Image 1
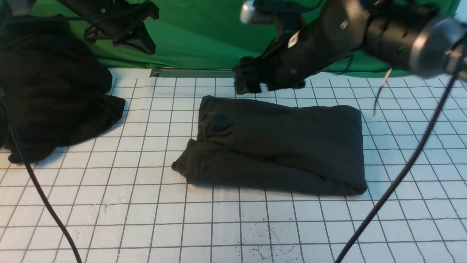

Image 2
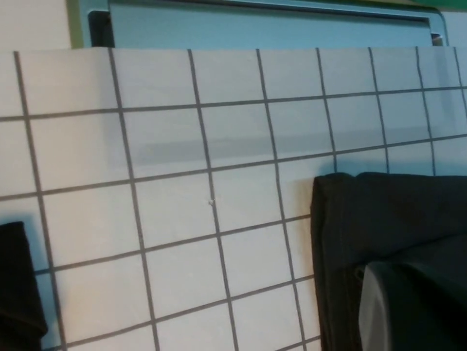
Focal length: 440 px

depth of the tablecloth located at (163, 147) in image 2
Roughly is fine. Approx. 0.24 meters
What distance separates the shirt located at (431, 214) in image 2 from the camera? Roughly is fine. Approx. 0.31 meters
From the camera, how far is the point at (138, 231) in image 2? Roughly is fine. Approx. 0.23 meters
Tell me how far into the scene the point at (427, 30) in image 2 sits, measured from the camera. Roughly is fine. Approx. 0.34 meters
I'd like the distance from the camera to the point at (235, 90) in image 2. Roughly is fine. Approx. 0.27 meters
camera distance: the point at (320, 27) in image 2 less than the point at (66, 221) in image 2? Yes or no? No
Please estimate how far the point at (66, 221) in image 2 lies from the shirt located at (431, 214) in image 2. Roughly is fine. Approx. 0.24 meters
